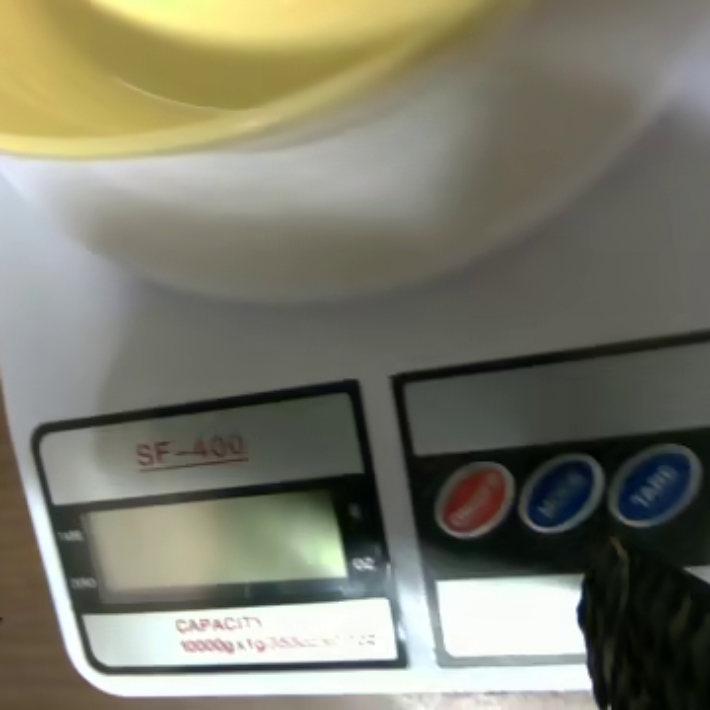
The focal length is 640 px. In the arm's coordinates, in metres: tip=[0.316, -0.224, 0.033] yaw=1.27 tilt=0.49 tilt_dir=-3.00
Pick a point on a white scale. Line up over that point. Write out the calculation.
White scale: pixel (330, 472)
Spot straight below the gripper: (309, 535)
Gap right in the image ~ 0.004 m
Gap up in the image ~ 0.012 m
Image right, in the arm's axes = (cos(yaw), sin(yaw)) = (cos(1.27), sin(1.27)) = (0.296, 0.955)
Image up, in the arm's axes = (-sin(yaw), cos(yaw)) = (-0.955, 0.296)
Move = gap right * image right + gap up * image up = 0.004 * (0.296, 0.955) + 0.012 * (-0.955, 0.296) = (-0.010, 0.007) m
Goal = tip + move = (0.316, -0.224) + (-0.010, 0.007) = (0.306, -0.217) m
Distance to move = sqrt((-0.010)**2 + 0.007**2) = 0.012 m
Lined up already (within 0.02 m)? 0.012 < 0.02, so yes
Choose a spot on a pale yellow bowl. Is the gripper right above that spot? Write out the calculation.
Pale yellow bowl: pixel (36, 77)
Spot straight below the gripper: (309, 535)
Gap right in the image ~ -0.031 m
Gap up in the image ~ 0.071 m
Image right, in the arm's axes = (cos(yaw), sin(yaw)) = (cos(1.27), sin(1.27)) = (0.296, 0.955)
Image up, in the arm's axes = (-sin(yaw), cos(yaw)) = (-0.955, 0.296)
Move = gap right * image right + gap up * image up = -0.031 * (0.296, 0.955) + 0.071 * (-0.955, 0.296) = (-0.077, -0.009) m
Goal = tip + move = (0.316, -0.224) + (-0.077, -0.009) = (0.239, -0.233) m
Distance to move = sqrt((-0.077)**2 + (-0.009)**2) = 0.078 m
Lined up (within 0.02 m)? 0.078 >= 0.02, so no
